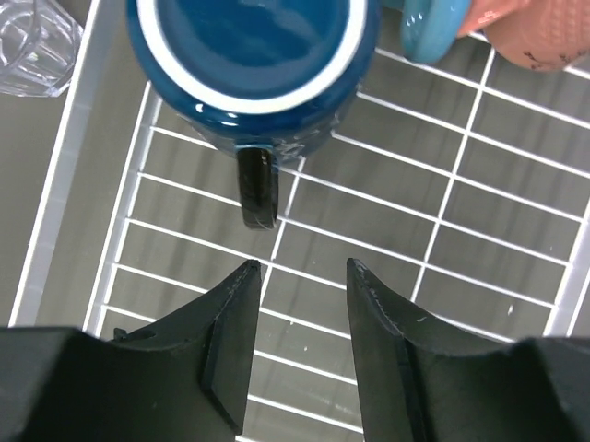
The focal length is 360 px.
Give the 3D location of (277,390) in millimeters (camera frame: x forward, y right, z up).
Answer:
(254, -15, -120)

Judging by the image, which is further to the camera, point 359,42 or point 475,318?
point 475,318

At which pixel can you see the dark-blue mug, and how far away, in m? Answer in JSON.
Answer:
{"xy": [254, 56], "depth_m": 0.113}

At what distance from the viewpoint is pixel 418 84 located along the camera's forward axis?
24.2 cm

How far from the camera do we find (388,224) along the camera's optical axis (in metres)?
0.248

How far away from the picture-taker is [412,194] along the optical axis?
0.247 metres

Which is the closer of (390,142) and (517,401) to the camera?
(517,401)

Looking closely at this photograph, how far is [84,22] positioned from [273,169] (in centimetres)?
20.0

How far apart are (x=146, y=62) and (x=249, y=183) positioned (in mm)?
51

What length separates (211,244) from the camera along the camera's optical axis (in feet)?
0.808

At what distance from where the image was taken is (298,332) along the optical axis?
0.251 m

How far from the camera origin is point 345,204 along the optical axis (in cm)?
24.6

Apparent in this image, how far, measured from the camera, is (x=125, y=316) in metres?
0.248

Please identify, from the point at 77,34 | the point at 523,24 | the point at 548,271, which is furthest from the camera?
the point at 548,271

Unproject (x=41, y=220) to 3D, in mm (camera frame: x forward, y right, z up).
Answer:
(136, -99, 0)

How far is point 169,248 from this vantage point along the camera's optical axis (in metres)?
0.246

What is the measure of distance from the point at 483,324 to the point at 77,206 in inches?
11.57
